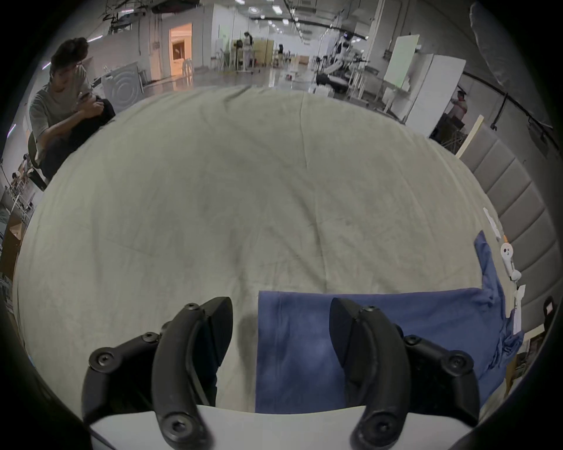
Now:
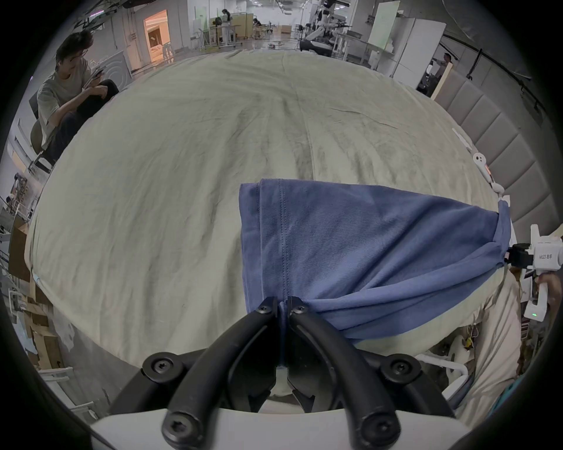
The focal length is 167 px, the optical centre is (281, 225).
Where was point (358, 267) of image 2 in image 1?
out of view
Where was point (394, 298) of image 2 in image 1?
out of view
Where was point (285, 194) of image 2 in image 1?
moved
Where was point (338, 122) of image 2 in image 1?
hidden
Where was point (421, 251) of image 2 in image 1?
out of view
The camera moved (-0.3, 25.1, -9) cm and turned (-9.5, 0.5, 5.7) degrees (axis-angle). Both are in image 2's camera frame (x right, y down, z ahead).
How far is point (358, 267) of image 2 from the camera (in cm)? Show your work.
Match in image 1: out of view, so can't triangulate
Depth by eye: about 12.3 cm
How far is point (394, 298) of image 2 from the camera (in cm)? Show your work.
Match in image 1: out of view, so can't triangulate
Depth by eye: about 11.4 cm
